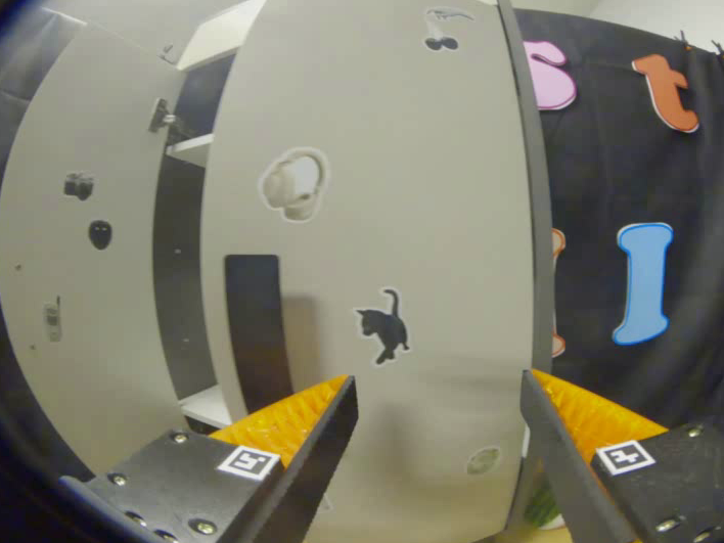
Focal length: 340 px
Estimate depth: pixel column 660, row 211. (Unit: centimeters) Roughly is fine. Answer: ~49 centimeters
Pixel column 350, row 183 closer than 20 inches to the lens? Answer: yes
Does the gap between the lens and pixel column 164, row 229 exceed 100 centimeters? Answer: no
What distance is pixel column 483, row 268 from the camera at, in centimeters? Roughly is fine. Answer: ~26 centimeters
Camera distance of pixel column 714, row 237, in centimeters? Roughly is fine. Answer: ~44 centimeters
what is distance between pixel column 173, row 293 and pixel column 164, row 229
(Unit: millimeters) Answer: ~113 millimeters
